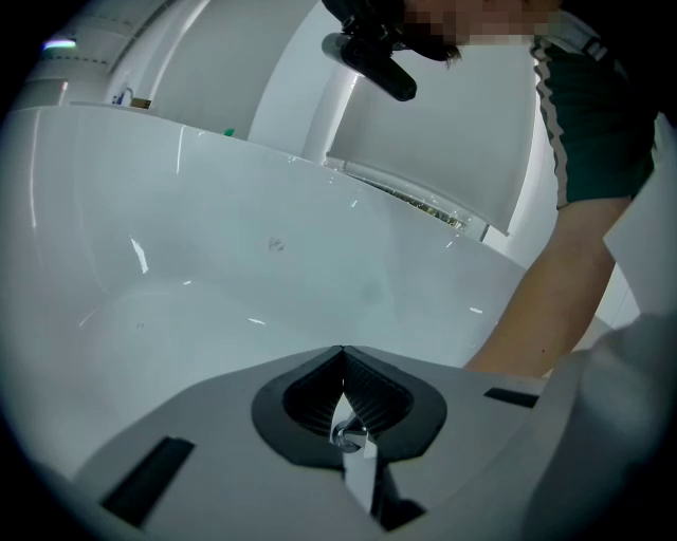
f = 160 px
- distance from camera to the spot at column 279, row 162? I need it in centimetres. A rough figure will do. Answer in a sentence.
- The depth of the spot at column 279, row 162 is 30 centimetres.
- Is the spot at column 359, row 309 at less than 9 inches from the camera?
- no
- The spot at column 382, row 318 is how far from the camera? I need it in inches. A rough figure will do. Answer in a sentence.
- The spot at column 382, row 318 sits 14 inches from the camera.
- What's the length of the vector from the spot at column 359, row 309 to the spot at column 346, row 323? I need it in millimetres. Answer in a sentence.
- Between the spot at column 359, row 309 and the spot at column 346, row 323, the distance is 51 millimetres.
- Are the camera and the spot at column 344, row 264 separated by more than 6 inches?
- yes
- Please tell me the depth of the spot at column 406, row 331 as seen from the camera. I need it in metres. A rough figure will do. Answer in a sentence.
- In this image, the depth of the spot at column 406, row 331 is roughly 0.36 metres.
